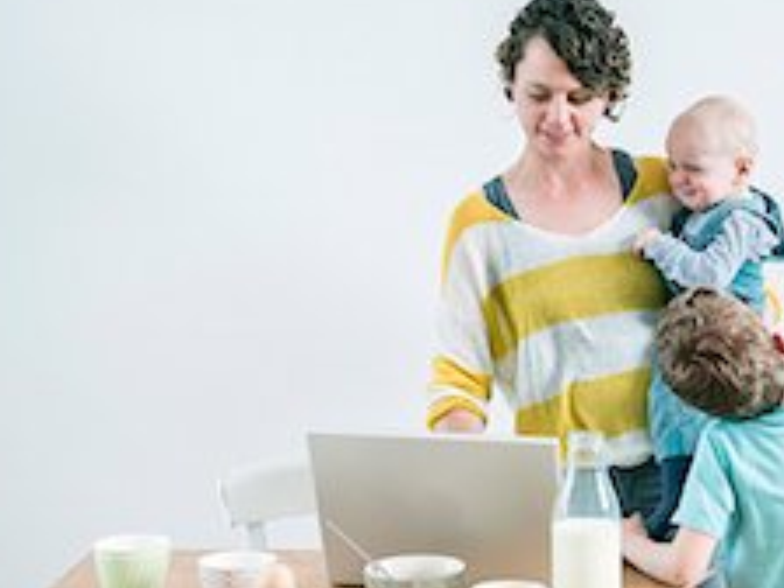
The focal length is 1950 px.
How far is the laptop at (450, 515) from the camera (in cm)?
241.2
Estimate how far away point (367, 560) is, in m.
2.422
